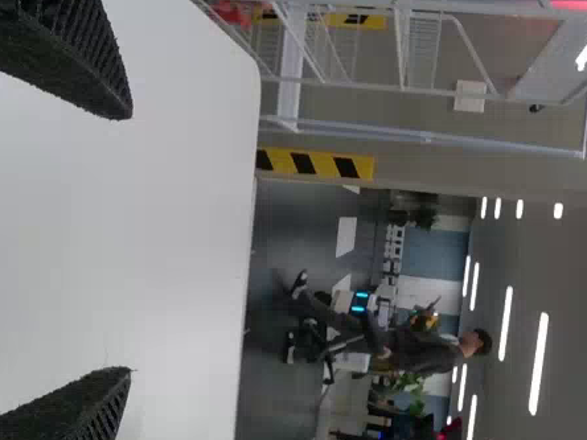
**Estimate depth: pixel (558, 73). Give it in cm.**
134.9 cm.

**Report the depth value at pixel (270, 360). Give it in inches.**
158.7 in.

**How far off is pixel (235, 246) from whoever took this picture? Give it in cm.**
60.4 cm.

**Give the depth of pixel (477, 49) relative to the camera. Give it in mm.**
2078 mm.

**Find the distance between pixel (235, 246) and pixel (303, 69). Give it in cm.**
180.7 cm.

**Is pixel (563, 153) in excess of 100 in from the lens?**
Nope.

